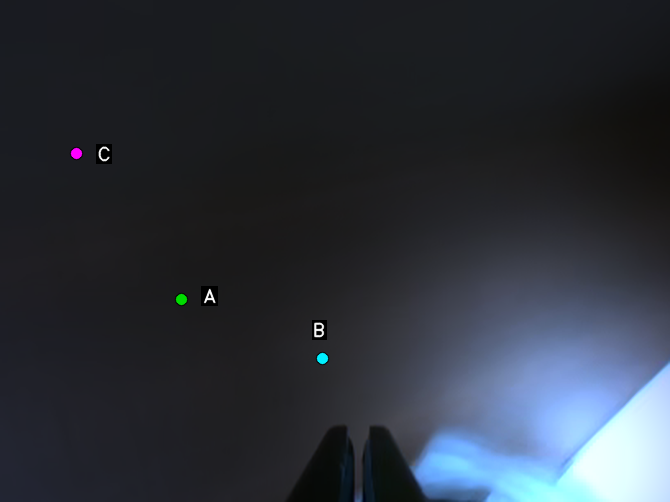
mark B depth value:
42.8 cm.
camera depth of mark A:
43.6 cm.
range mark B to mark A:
12.4 cm.
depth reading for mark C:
38.2 cm.
